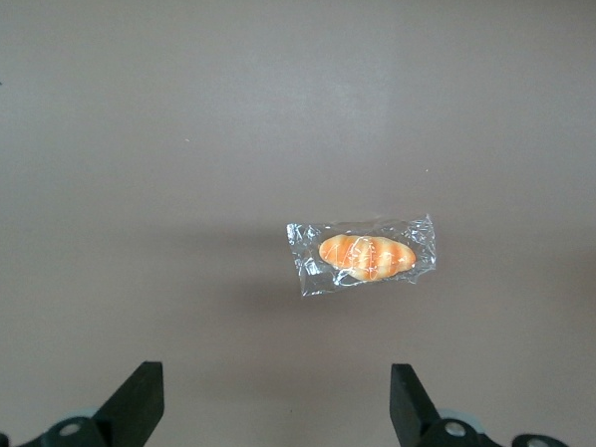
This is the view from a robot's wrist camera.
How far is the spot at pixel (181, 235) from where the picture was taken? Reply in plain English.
Roughly 21.9 in from the viewpoint.

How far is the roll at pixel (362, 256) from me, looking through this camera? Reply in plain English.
20.4 in.

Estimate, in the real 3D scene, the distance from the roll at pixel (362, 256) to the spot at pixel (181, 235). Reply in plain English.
Best guess: 10.1 in.

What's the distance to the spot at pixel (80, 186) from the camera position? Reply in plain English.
Looks like 21.6 in.

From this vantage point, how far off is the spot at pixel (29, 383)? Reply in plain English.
About 23.7 in from the camera.

